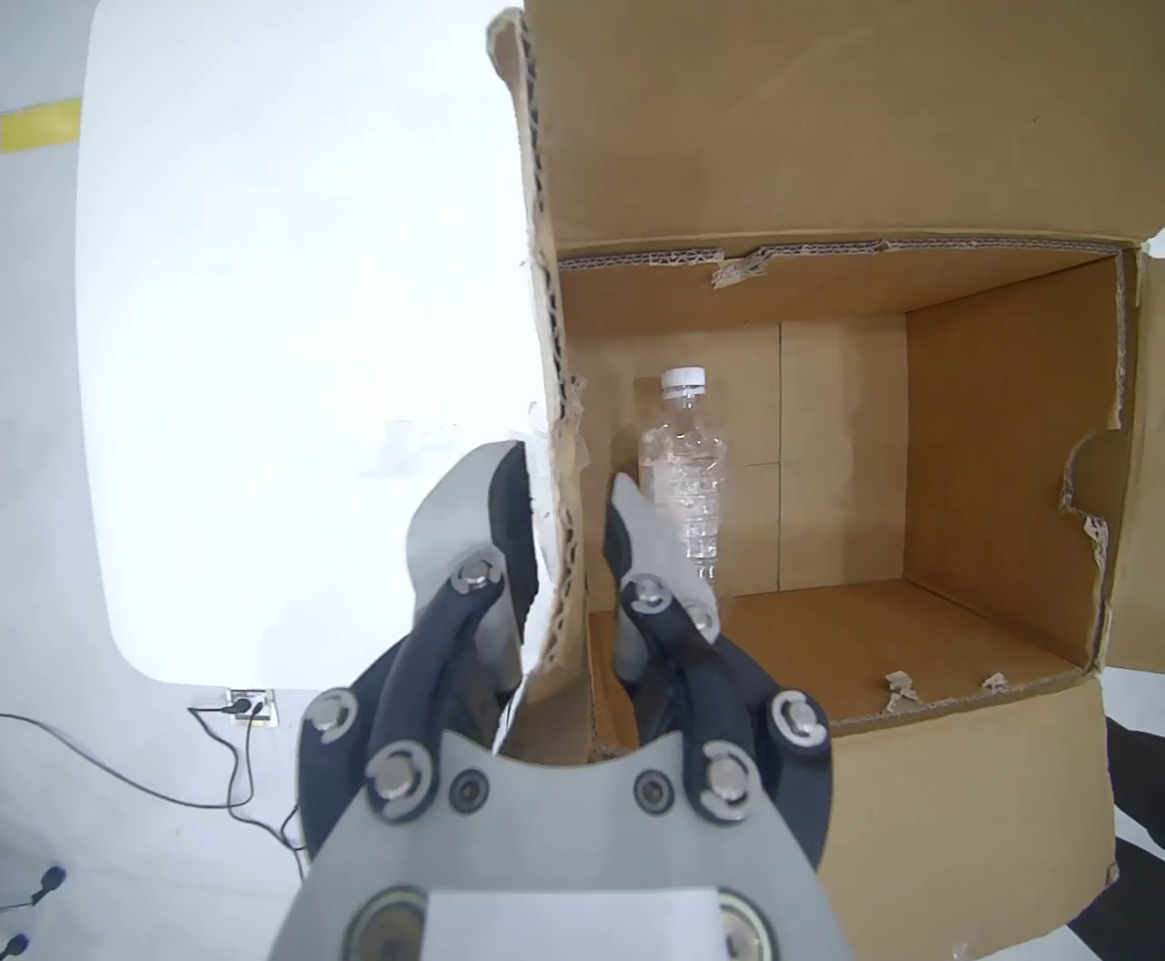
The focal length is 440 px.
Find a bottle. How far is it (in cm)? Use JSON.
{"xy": [685, 474], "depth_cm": 30.9}
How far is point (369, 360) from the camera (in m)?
0.326
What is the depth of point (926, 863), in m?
0.199
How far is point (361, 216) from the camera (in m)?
0.310
